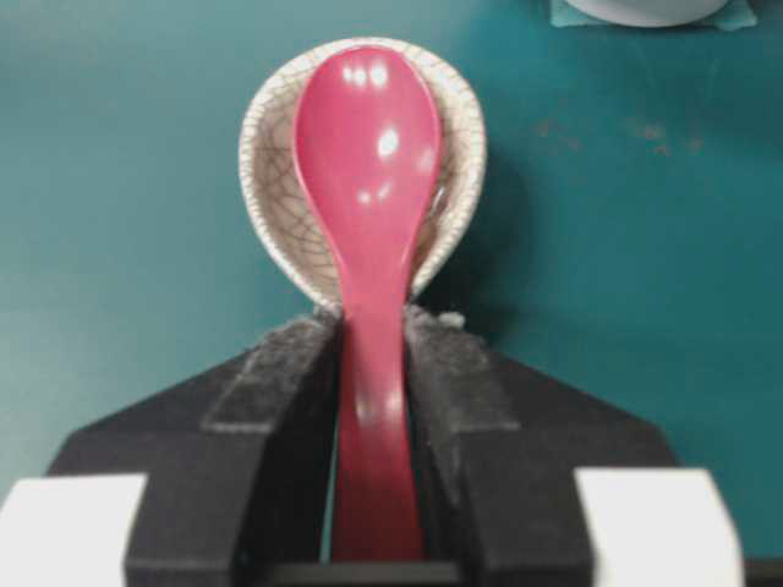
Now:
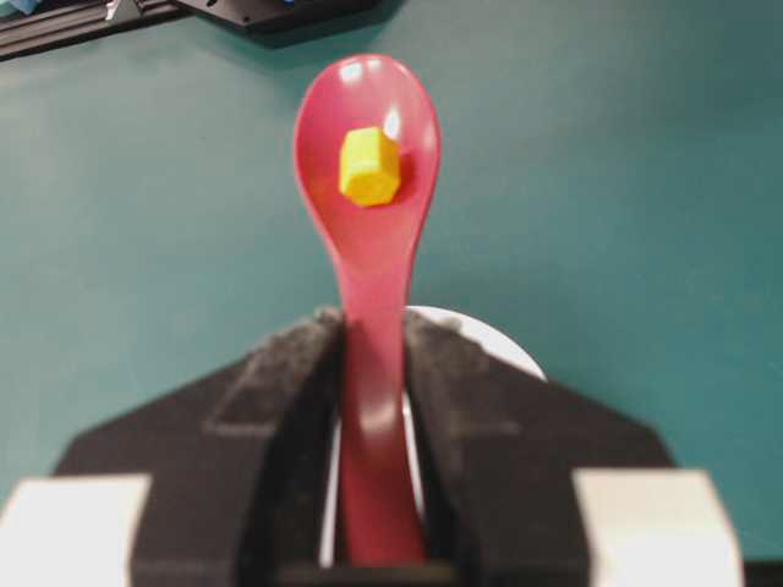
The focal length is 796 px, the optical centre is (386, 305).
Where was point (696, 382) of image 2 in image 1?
out of view
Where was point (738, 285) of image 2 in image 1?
out of view
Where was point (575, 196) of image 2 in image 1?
out of view
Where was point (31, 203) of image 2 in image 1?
out of view
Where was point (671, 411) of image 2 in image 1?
out of view
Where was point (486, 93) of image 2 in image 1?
out of view
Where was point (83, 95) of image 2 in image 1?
out of view
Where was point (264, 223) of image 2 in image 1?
out of view
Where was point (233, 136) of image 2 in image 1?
out of view
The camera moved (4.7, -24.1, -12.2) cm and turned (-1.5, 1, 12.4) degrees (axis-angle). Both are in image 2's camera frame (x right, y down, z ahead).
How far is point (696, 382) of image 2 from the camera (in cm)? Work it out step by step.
Same point in image 1: out of view, so can't triangulate
Depth: about 41.0 cm
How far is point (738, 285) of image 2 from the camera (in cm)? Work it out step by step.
Same point in image 1: out of view, so can't triangulate
Depth: about 43.6 cm
